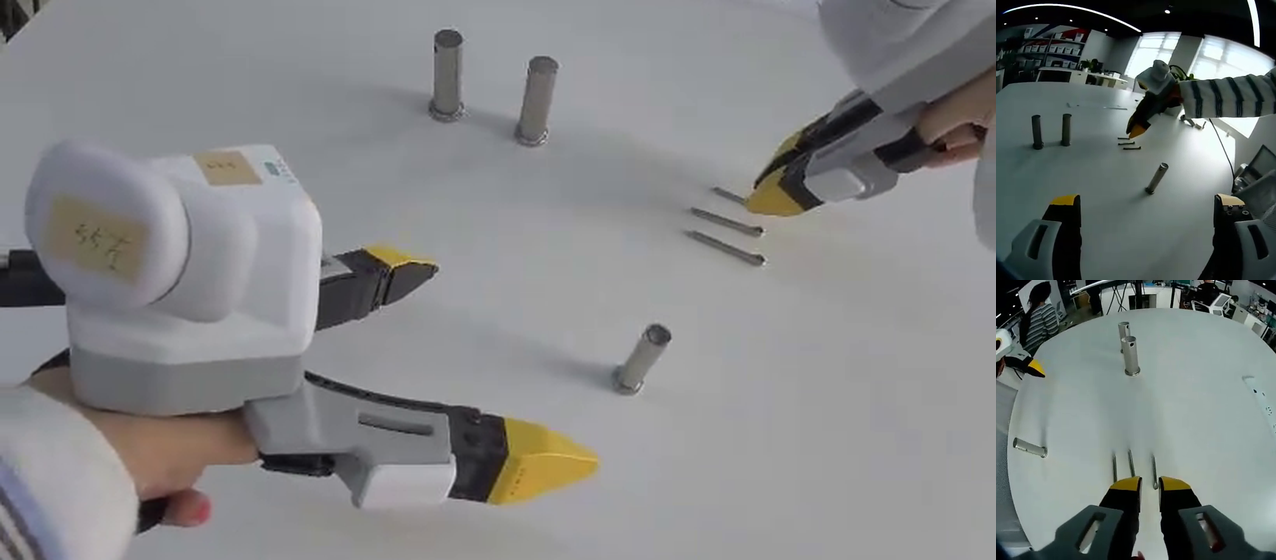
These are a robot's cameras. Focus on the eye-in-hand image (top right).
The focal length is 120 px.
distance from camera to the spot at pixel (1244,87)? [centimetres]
17.7 cm
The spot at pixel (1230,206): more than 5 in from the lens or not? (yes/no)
no
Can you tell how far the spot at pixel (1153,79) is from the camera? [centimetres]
24.2 cm
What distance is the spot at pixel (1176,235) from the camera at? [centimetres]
13.9 cm
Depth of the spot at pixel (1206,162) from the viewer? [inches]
15.5 in
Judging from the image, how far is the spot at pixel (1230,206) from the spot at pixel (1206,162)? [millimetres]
375 mm
